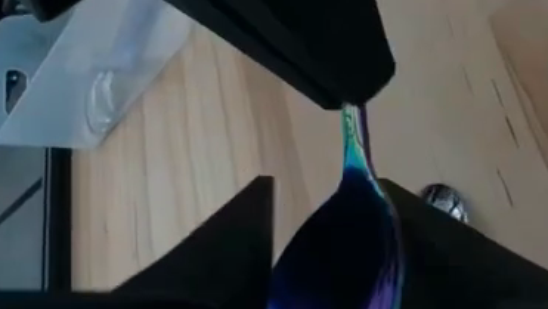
Point (299, 127) is at a depth of 253 mm.
The purple spoon at (337, 284) appears at a camera distance of 88 mm.
From the camera, point (541, 169) is more distant than point (300, 70) by 71 mm.
